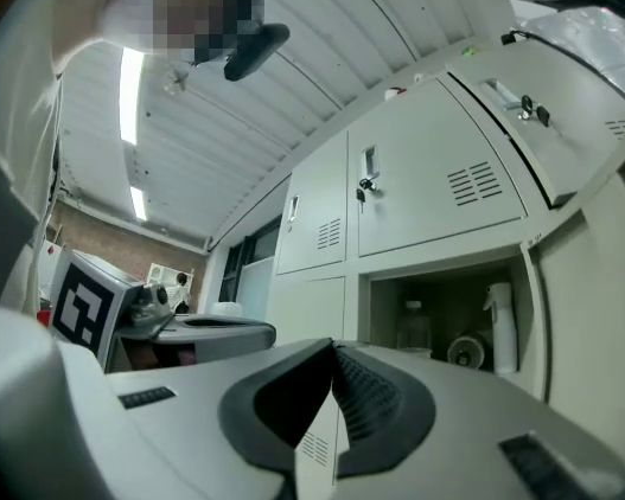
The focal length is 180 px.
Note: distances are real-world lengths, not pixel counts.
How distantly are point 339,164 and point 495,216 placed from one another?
0.382 m

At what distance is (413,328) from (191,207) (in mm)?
3582

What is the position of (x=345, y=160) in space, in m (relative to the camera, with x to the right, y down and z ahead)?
(0.083, -0.234, 0.434)

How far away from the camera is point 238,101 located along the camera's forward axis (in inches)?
49.70

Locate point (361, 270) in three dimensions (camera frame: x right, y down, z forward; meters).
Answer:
(0.083, 0.036, 0.298)

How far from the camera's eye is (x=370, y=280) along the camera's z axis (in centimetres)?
30.2

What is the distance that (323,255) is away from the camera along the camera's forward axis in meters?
0.386

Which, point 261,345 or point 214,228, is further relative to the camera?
point 214,228

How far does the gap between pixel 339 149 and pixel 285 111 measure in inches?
52.64

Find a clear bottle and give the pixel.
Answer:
(413, 322)

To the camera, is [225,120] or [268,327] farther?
[225,120]

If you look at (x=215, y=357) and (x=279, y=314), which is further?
(x=279, y=314)

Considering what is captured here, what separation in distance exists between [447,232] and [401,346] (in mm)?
300

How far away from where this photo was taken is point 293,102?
4.212ft

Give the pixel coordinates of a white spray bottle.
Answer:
[499,327]

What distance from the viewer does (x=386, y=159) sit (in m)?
0.328

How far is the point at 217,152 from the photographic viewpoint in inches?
70.67

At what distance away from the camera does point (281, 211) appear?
2407 millimetres

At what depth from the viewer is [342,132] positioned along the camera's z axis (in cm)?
49.9

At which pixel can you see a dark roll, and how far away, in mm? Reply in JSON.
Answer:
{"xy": [469, 353], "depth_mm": 251}
